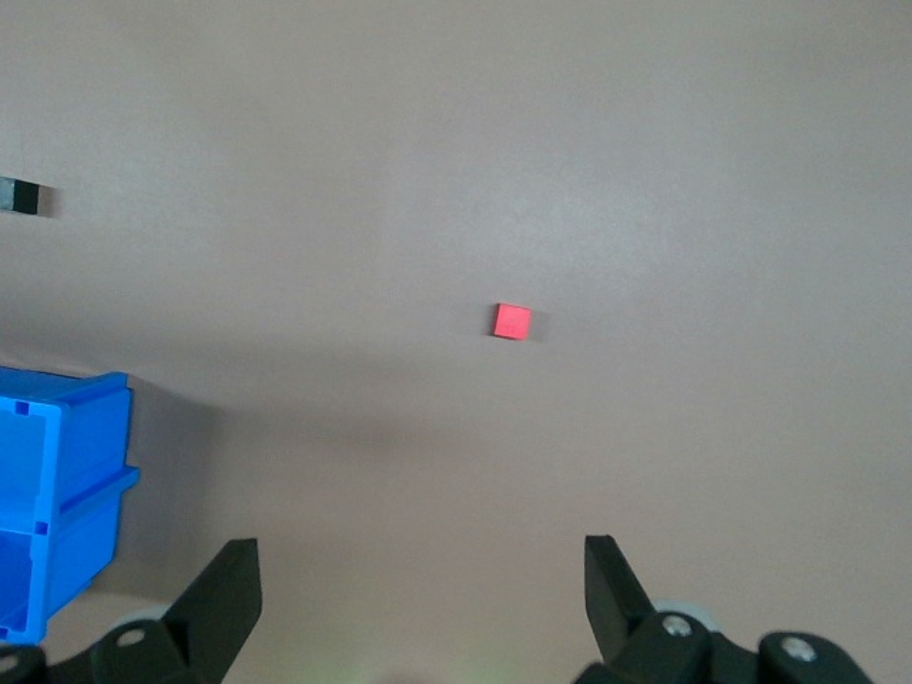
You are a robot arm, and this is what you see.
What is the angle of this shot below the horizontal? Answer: 83°
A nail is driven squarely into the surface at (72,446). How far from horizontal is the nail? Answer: 14°
